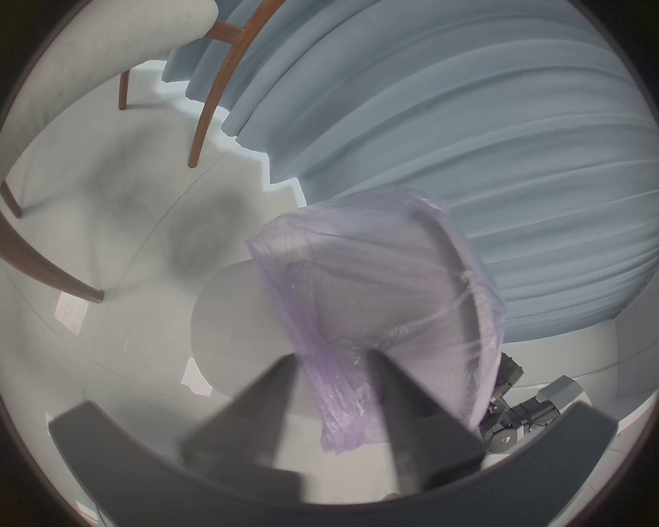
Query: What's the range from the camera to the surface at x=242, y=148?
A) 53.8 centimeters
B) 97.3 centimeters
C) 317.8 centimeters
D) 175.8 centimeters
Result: A)
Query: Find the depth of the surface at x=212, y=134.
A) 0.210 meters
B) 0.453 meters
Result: B)
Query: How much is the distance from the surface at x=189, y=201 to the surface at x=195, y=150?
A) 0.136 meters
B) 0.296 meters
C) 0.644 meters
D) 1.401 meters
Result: A)
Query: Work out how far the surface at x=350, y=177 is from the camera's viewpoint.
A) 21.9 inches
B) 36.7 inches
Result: A)
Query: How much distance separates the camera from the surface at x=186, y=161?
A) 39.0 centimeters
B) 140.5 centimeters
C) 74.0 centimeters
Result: A)
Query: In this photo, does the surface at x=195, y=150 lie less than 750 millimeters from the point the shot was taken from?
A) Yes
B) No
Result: A)
